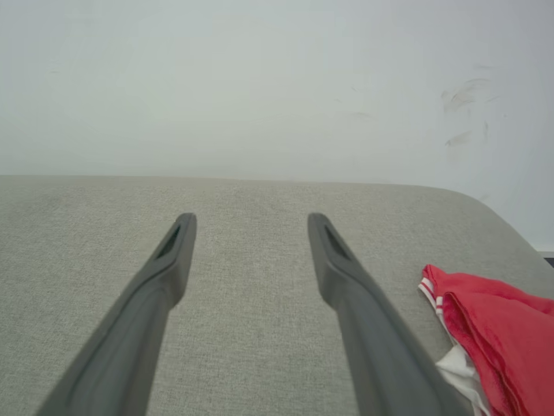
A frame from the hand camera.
<question>Note to self: check how much farther the point at (x=150, y=97) is from the camera than the point at (x=136, y=202).</question>
<answer>Roughly 6.7 in.</answer>
<question>Note to self: check how much farther the point at (x=227, y=155) is from the camera than the point at (x=60, y=182).</question>
<answer>Roughly 7.1 in.</answer>
<question>Note to self: check how much farther the point at (x=523, y=64) is from the camera than the point at (x=521, y=281).</question>
<answer>Roughly 8.8 in.</answer>
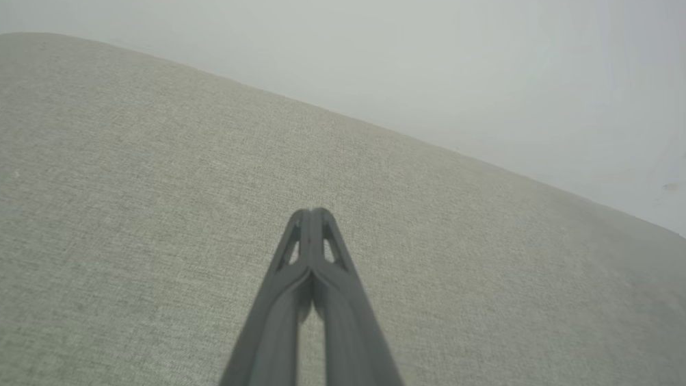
<question>Note to self: check how much farther the point at (x=574, y=252) is from the camera than the point at (x=615, y=332).</question>
<answer>Roughly 2.9 in.</answer>
<question>Note to self: check how much farther the point at (x=510, y=22) is from the camera than the point at (x=575, y=359).</question>
<answer>Roughly 11.5 in.</answer>
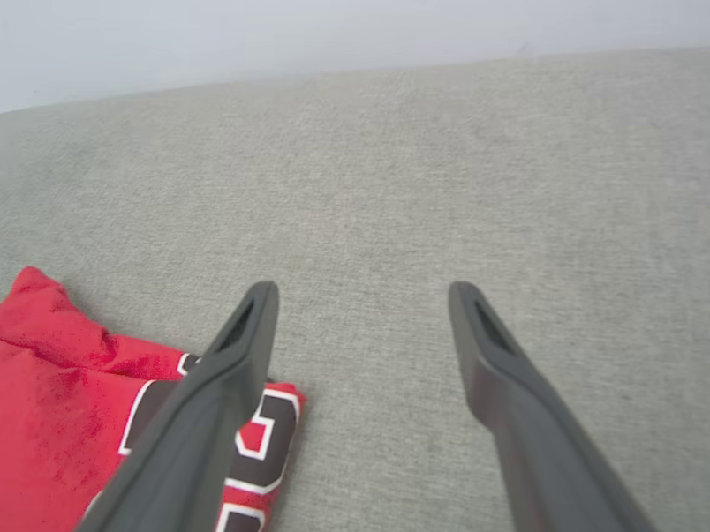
<question>Note to self: check how much farther the point at (x=399, y=292) is from the camera than the point at (x=254, y=376).</question>
<answer>Roughly 5.5 in.</answer>
<question>Note to self: check how much farther the point at (x=111, y=45) is from the camera than the point at (x=16, y=457).</question>
<answer>Roughly 16.6 in.</answer>
